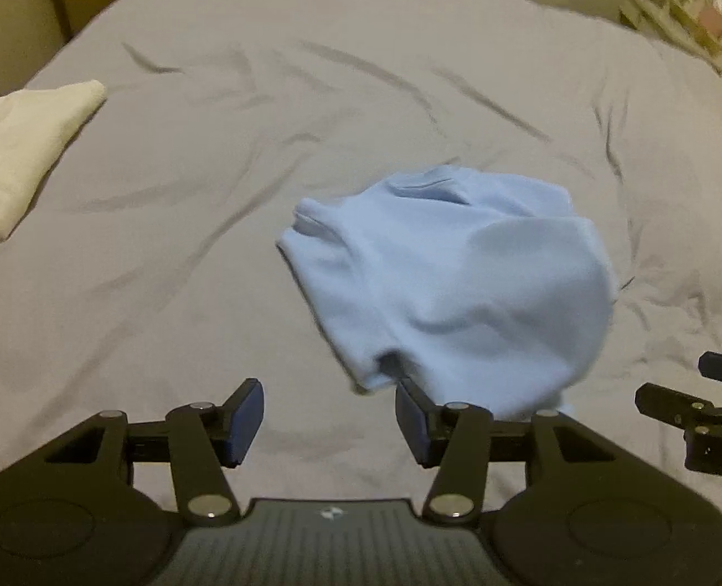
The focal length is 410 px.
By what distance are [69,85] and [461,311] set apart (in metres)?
0.731

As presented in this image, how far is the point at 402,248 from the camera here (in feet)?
1.486

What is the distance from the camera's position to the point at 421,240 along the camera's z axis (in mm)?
474

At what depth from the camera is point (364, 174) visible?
540 millimetres

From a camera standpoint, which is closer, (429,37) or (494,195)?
(494,195)

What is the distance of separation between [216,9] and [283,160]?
1.778ft

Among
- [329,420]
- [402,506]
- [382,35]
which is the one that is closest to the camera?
[402,506]

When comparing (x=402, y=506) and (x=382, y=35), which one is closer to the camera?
(x=402, y=506)

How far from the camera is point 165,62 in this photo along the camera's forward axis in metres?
0.614

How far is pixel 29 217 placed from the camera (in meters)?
0.439

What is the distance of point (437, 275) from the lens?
432 millimetres

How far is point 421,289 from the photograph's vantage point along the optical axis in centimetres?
41.4

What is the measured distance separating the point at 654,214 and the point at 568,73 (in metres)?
0.416

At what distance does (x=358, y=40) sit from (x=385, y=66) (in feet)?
0.346

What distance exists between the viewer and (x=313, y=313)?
0.426m

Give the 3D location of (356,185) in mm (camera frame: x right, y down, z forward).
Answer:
(-5, -141, 529)

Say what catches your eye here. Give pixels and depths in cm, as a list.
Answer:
- folded white cloth (11, 155): 42.8 cm

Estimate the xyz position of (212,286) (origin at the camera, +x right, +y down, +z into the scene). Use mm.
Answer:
(-161, -7, 430)
